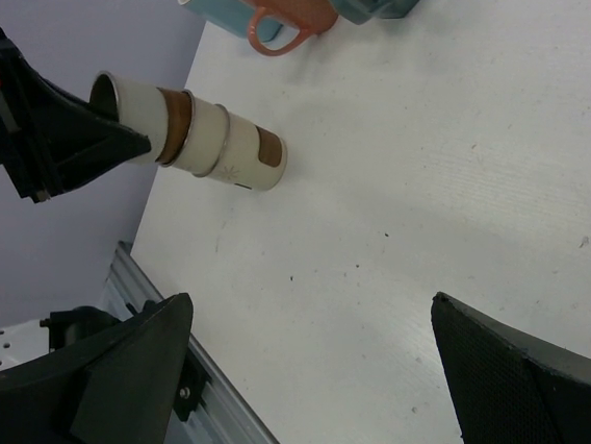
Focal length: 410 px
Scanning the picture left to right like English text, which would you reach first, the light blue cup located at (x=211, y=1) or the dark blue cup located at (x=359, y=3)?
the light blue cup
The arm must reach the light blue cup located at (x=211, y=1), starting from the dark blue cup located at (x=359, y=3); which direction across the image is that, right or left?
left
